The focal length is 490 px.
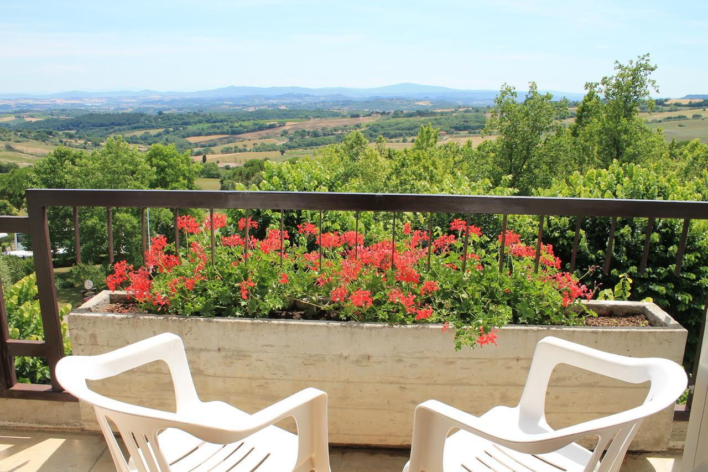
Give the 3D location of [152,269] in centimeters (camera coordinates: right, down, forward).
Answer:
(-93, 15, 228)

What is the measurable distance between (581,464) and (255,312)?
50.6 inches

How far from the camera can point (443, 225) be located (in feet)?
42.1

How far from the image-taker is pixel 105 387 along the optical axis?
2109 millimetres

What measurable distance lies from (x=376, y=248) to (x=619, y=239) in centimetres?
686

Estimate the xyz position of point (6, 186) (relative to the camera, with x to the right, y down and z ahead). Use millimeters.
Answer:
(-29871, -4237, 42375)

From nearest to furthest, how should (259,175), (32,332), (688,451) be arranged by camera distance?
(688,451), (32,332), (259,175)

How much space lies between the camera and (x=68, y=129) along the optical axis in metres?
63.1

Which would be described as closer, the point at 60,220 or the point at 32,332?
the point at 32,332

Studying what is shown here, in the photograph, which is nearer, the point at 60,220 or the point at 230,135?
the point at 60,220

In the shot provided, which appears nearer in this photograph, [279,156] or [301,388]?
[301,388]

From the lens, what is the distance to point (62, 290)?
36406 mm

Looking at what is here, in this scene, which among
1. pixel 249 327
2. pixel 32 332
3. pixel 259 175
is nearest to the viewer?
pixel 249 327

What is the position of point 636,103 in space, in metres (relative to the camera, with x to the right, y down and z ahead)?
(13.52, -6.36, 23.58)

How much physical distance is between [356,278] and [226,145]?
76636mm

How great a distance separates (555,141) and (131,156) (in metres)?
31.4

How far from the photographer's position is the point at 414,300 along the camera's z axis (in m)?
2.03

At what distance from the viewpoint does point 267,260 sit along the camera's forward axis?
219 centimetres

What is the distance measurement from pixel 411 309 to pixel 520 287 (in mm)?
488

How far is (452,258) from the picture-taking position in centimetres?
220

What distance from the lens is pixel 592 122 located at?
82.9 feet

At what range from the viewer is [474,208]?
6.60ft

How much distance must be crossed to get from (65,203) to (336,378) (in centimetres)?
134
